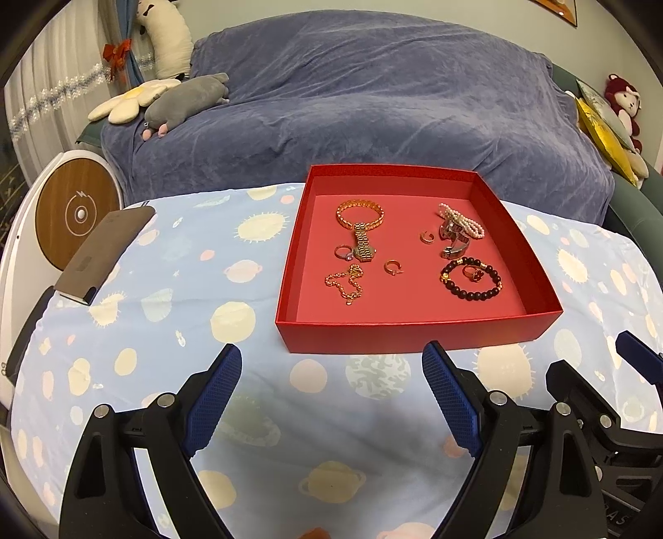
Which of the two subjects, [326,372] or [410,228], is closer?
[326,372]

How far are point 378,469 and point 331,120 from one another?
2.635ft

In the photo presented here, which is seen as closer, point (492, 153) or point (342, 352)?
point (342, 352)

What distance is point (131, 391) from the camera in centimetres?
17.2

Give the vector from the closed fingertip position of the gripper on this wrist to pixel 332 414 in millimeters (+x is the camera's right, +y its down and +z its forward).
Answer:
(0, 65, 39)

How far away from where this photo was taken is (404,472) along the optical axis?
5.39 inches

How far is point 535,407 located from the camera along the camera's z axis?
15.0 cm

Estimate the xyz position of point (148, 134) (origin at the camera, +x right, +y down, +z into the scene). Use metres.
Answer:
(-0.774, -0.609, 0.743)

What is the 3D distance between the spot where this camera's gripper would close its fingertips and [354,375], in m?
0.07

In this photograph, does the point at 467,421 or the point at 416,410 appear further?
the point at 416,410

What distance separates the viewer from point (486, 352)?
19.2 cm

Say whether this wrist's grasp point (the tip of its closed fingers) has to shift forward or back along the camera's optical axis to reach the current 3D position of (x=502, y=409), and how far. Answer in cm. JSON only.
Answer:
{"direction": "back", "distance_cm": 7.1}

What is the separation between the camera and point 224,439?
155 mm

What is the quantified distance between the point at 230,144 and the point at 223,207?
1.706ft

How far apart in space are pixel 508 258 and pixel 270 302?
10.46 inches

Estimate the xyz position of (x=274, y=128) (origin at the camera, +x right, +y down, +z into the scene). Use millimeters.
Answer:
(-183, -467, 688)

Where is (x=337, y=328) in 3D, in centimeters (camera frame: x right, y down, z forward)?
(0.3, 3.3, 16.8)

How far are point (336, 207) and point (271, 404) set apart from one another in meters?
0.25

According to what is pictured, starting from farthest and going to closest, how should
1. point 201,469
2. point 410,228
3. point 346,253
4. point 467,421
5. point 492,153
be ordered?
point 492,153 → point 410,228 → point 346,253 → point 201,469 → point 467,421

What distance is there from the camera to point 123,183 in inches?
30.32

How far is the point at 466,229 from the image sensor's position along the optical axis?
0.939 feet

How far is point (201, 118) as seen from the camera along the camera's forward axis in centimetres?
76.1

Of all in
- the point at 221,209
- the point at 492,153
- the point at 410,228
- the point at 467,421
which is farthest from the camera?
the point at 492,153

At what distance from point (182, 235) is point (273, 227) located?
136 millimetres

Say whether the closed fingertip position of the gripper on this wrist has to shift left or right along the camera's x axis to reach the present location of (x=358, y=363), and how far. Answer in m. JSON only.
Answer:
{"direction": "right", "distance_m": 0.020}

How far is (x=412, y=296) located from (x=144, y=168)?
3.527 ft

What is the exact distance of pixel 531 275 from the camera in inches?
7.95
